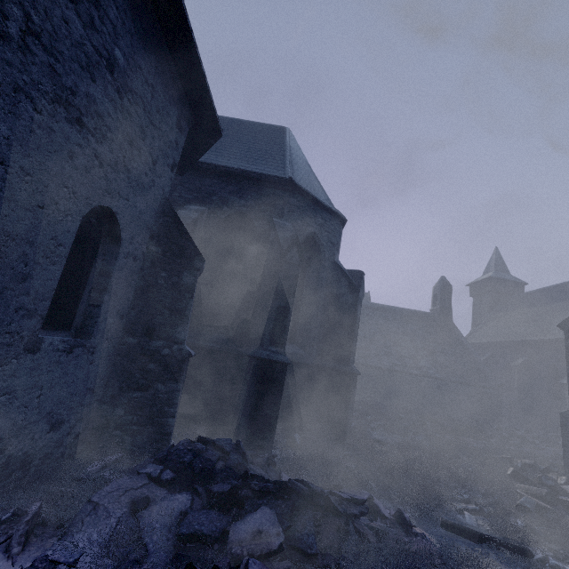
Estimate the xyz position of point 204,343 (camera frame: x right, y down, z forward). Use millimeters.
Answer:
(-2084, 1531, 7367)

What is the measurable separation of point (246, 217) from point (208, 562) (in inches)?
299

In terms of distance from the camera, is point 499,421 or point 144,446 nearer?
point 144,446

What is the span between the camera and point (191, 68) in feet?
17.3

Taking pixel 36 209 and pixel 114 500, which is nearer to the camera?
pixel 36 209

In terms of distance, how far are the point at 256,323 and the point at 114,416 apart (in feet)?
11.6

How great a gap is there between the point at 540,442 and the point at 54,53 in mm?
25439

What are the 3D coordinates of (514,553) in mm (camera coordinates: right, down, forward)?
(3610, 4224, 4469)

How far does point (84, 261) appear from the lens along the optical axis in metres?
4.29

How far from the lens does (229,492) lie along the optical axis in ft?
11.9

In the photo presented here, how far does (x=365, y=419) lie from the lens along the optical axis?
13.5 m

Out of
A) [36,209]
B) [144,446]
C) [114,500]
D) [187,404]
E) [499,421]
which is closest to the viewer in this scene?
[36,209]

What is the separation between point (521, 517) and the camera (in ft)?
18.5

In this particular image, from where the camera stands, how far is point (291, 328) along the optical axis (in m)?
9.01

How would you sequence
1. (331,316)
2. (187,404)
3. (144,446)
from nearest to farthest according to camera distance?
(144,446)
(187,404)
(331,316)

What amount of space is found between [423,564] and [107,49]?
7.42m

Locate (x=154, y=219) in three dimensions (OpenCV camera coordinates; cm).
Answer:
(-259, -130, 566)

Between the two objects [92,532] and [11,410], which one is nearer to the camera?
[92,532]

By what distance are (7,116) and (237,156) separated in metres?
7.46

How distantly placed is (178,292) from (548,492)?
9062mm

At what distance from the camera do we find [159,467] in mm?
4094

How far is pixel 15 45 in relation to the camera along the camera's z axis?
105 inches

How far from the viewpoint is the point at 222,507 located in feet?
11.7
